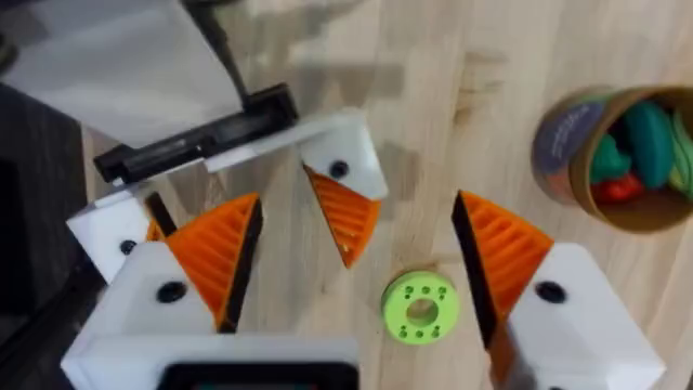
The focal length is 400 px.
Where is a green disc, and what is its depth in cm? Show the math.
Position in the image: (419, 297)
Opposite edges: (382, 307), (458, 307)
Span in the image = 458 - 382 = 76 px
Actual span ≈ 8.8 cm
Distance from the camera = focal length * actual span / span in the image = 400 * 8.8 / 76 = 46.3 cm
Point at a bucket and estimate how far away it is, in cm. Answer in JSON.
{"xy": [580, 118], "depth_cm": 36.3}
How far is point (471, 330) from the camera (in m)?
0.489
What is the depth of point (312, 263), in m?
0.438
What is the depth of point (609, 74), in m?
0.421
